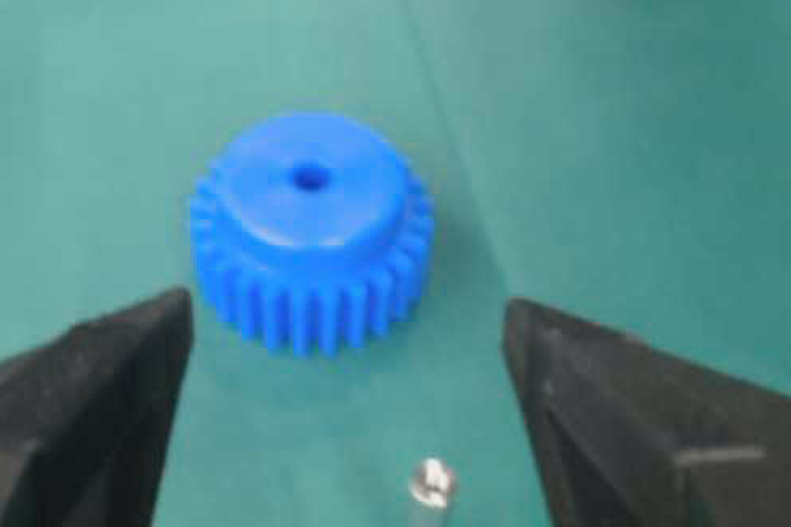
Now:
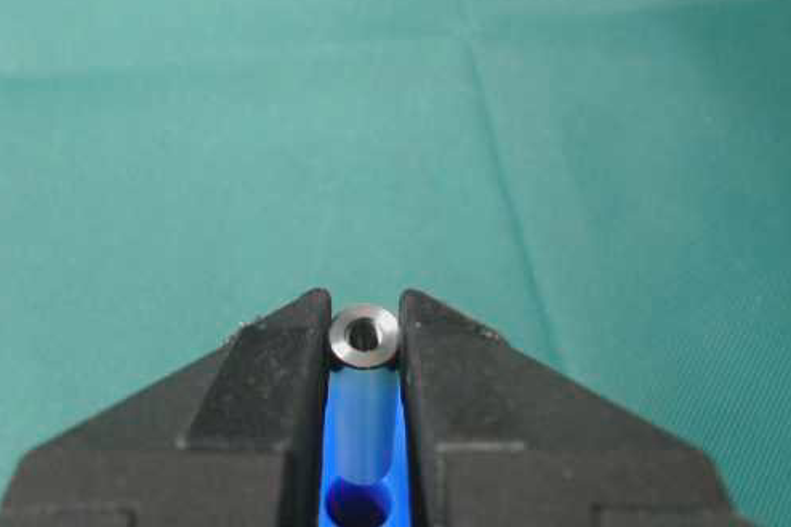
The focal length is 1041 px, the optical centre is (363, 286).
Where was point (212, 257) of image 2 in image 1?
[208, 88]
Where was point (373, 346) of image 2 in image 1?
moved
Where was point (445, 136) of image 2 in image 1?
[375, 16]
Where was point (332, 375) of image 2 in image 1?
moved
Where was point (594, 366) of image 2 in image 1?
[479, 148]
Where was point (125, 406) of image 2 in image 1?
on the gripper
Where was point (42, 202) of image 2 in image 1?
[85, 58]
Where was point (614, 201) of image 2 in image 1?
[495, 53]
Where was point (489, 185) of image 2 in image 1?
[406, 44]
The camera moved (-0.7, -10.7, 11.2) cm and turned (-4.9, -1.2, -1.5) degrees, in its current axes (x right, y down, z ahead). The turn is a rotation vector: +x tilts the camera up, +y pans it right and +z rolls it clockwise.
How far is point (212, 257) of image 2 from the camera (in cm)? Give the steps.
Same point in image 1: (208, 88)
Lens distortion: small
Corrected for the turn = (208, 88) rotated by (4.9, 1.2, 1.5) degrees = (234, -9)
Disparity in y = -9 - 257 = -266 px
Pixels from centre = -9 - 286 = -295 px
Depth = (focal length * move down - pixels from centre * move ahead) / disparity = (1041 * (-10.7) - (-295) * 11.2) / (-266) = (-11138.7 - (-3304)) / (-266) = -7834.7 / (-266) = 29.5 cm
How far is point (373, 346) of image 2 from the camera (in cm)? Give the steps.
Same point in image 1: it moved, so can't triangulate
Depth by eye ~ 14.8 cm
